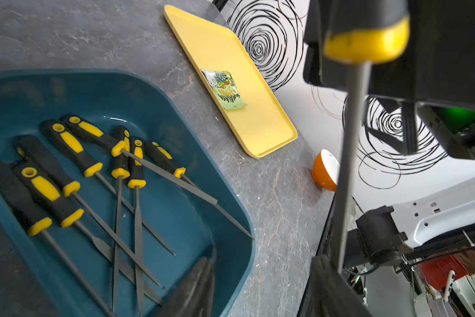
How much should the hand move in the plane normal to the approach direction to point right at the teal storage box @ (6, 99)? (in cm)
Shift 21.0 centimetres left and 3.9 centimetres up.
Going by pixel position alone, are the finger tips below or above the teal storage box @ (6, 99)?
In the photo, the finger tips are below the teal storage box @ (6, 99).
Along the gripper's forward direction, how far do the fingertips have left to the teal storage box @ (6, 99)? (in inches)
Around 4.4 inches to go.
